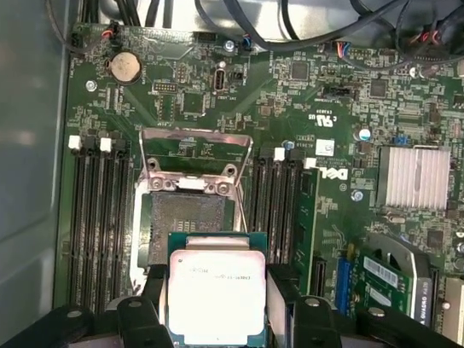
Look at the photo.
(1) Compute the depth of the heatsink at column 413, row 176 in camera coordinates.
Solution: ~23.4 cm
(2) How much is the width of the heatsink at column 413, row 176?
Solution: ~4.7 cm
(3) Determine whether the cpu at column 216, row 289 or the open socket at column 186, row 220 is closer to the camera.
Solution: the cpu
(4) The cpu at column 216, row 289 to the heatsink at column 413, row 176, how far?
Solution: ~17.1 cm
